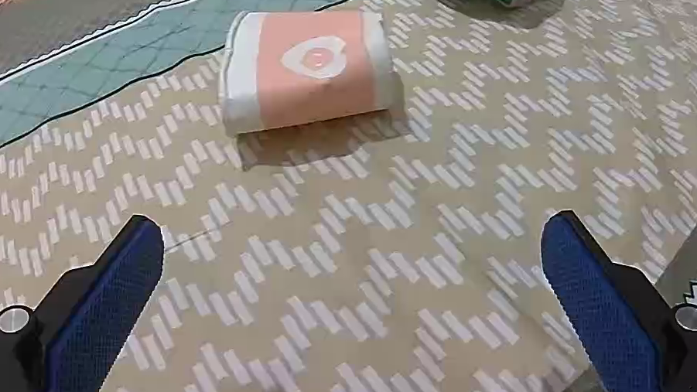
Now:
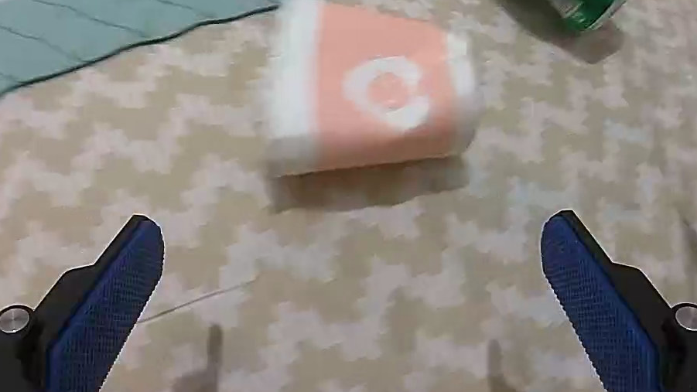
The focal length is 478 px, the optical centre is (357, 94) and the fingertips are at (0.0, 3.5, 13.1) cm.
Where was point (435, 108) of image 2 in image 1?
[353, 60]
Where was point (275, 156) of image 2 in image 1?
[229, 116]
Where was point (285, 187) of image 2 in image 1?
[249, 150]
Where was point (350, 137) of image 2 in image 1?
[286, 93]
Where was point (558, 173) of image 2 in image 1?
[501, 115]
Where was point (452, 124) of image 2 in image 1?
[369, 69]
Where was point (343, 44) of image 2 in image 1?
[280, 34]
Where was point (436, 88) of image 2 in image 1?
[355, 48]
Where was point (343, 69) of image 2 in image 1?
[281, 50]
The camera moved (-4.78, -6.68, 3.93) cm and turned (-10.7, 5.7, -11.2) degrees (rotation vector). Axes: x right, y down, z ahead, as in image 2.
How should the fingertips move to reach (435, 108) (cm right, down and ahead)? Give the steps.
Same point in image 1: (353, 60)
Lens distortion: small
With the camera's turn undone = (353, 60) rotated by (10.7, -5.7, 11.2) degrees = (320, -37)
Disparity in y = -37 - 108 = -145 px
Pixels from centre = -37 - 94 = -131 px
Depth = (focal length * move down - pixels from centre * move ahead) / disparity = (478 * (-6.68) - (-131) * 3.93) / (-145) = (-3193.04 - (-514.83)) / (-145) = -2678.21 / (-145) = 18.5 cm
Right of the camera = (x - centre x) * depth / focal length = (435 - 357) * 18.5 / 478 = 3.0 cm
Down from the camera = (y - centre y) * depth / focal length = (108 - 94) * 18.5 / 478 = 0.5 cm
Offset = (right, down, depth) - fingertips = (3.0, 0.5, 18.5) - (0.0, 3.5, 13.1) = (3.0, -3.0, 5.4) cm
Would closing now pinch that exact spot? no
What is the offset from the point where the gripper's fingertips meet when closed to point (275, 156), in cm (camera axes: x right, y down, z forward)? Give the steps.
Same point in image 1: (229, 116)
Lens distortion: small
With the camera's turn undone = (229, 116) rotated by (10.7, -5.7, 11.2) degrees = (181, -5)
Disparity in y = -5 - 156 = -161 px
Pixels from centre = -5 - 94 = -99 px
Depth = (focal length * move down - pixels from centre * move ahead) / disparity = (478 * (-6.68) - (-99) * 3.93) / (-161) = (-3193.04 - (-389.07)) / (-161) = -2803.97 / (-161) = 17.4 cm
Right of the camera = (x - centre x) * depth / focal length = (275 - 357) * 17.4 / 478 = -3.0 cm
Down from the camera = (y - centre y) * depth / focal length = (156 - 94) * 17.4 / 478 = 2.3 cm
Offset = (right, down, depth) - fingertips = (-3.0, 2.3, 17.4) - (0.0, 3.5, 13.1) = (-3.0, -1.2, 4.3) cm
Would closing now pinch that exact spot? no
